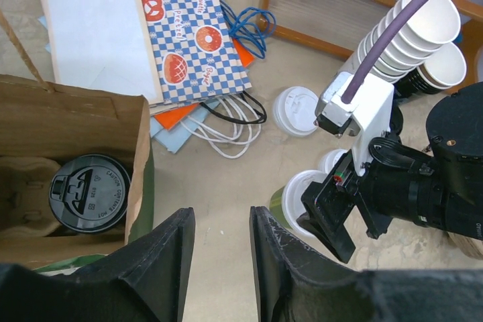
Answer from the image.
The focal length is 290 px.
How far across, left or right, is the white cup near (430, 30) from the jaws?
[1] 25.4 cm to the right
[2] 25.4 cm to the left
1
Would the gripper still be short of the white lid near (292, 206) after advancing 6 cm in the direction it points?
[1] No
[2] Yes
2
Could you work out how far sideways the hand has to go to line up with the white lid near (292, 206)?
[1] 7.6 cm to the left
[2] 7.6 cm to the right
2
Along the approach direction, how far must the gripper still advance to reach the white cup near (430, 30)?
[1] 13.0 cm
[2] 8.7 cm
[3] 19.4 cm
[4] 29.0 cm
4
